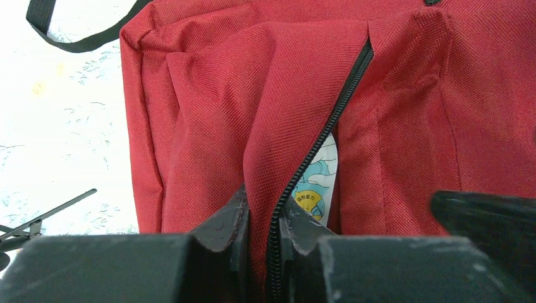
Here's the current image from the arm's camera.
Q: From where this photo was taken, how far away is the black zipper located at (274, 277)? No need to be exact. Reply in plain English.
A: Close to 4 inches.
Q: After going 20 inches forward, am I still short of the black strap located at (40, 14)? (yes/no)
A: no
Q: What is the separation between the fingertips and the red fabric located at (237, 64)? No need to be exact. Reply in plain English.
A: It's 3 inches.
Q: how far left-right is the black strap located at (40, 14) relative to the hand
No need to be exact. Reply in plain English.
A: Probably 12 inches to the left.
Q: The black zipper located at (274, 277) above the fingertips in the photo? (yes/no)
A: No.
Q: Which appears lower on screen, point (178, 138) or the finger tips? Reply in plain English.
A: The finger tips are lower in the picture.
